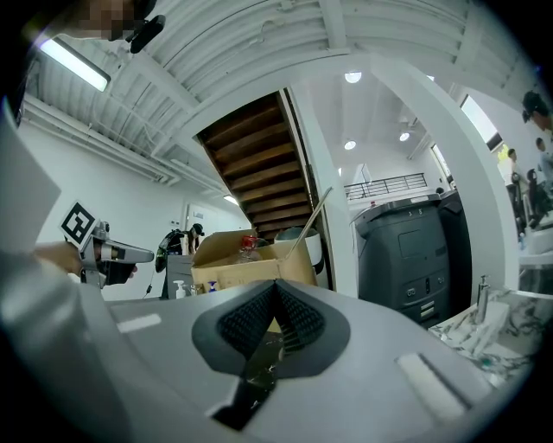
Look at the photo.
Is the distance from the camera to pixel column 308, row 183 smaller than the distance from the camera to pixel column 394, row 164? yes
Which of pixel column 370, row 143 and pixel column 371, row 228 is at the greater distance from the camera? pixel column 370, row 143
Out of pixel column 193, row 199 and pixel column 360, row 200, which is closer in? pixel column 193, row 199
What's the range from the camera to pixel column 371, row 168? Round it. 5.0 metres
